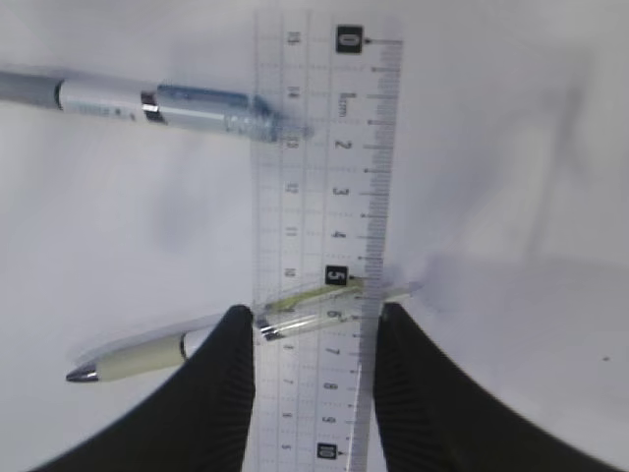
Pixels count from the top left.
Checking: how far is the spot at (597, 316) from my camera right now? (Unit: inches) Round it.
8 inches
what depth is the spot at (78, 143) at
(Unit: inches) Round it.
8 inches
From the camera, how far is the spot at (444, 287)? (Unit: inches) Round it.
8 inches
what is distance of the spot at (479, 209) to the camera
(Unit: inches) Round it.
7 inches
What's the depth of the spot at (592, 146) in this frame? (Unit: inches) Round it.
7 inches
